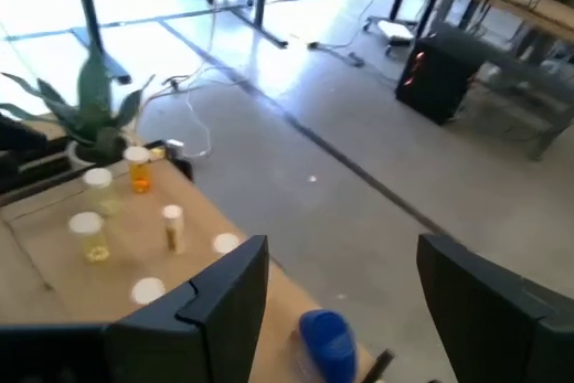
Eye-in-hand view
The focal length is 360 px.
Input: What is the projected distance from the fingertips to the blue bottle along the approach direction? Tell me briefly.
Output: About 13.4 centimetres, forward only.
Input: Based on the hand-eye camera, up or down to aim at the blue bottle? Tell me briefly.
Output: Shift down, then it points at the blue bottle.
